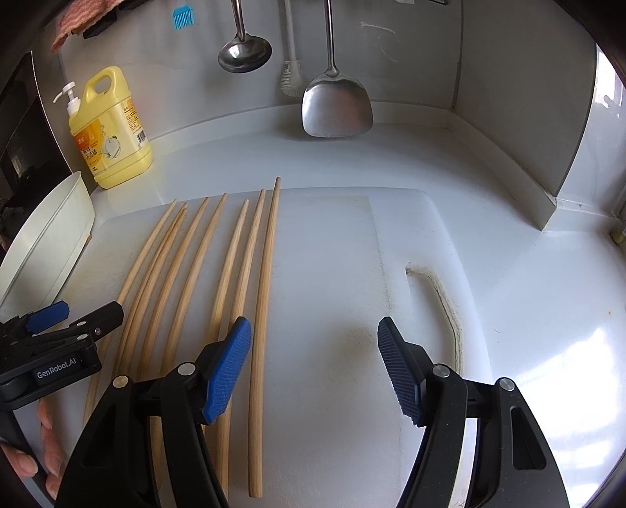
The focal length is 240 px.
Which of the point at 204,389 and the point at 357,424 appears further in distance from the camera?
the point at 357,424

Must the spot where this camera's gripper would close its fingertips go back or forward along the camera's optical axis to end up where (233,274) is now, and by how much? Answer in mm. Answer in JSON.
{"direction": "forward", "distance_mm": 26}

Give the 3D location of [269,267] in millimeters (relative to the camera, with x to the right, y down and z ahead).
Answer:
(-29, 1, 156)

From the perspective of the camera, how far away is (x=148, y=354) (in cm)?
11.8

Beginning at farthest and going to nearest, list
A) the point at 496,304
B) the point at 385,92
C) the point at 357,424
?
the point at 385,92 > the point at 496,304 > the point at 357,424

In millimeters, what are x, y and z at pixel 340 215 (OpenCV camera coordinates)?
(20, -40, 184)

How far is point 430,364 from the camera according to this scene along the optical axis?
76 mm

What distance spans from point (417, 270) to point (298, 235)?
0.088 meters

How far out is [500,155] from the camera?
22.4 cm

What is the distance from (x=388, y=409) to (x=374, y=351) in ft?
0.109

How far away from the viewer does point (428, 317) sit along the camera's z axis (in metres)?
0.131

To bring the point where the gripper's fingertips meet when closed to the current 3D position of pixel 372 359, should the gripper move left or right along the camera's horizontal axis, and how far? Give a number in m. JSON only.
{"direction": "right", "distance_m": 0.029}

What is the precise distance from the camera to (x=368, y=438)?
0.093 meters

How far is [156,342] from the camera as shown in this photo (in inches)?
4.95

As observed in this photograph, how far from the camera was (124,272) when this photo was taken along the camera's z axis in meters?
0.167

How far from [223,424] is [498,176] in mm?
387

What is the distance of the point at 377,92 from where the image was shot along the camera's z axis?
1.014 ft

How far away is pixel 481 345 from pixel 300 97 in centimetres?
39.4

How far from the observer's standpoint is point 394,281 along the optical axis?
0.146 m

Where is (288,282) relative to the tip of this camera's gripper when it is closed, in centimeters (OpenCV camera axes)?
(-1.7, -2.7, 2.1)

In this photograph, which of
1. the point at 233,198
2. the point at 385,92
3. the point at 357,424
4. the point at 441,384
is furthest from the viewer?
the point at 385,92

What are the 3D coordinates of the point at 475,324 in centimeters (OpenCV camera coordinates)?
(10.2, 3.6, 12.4)

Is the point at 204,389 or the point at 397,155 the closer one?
the point at 204,389

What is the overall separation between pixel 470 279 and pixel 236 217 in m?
0.193

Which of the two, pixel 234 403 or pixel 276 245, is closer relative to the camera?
pixel 234 403

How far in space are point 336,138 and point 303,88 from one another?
0.344ft

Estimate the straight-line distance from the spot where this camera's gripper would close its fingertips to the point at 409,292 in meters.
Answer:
0.062
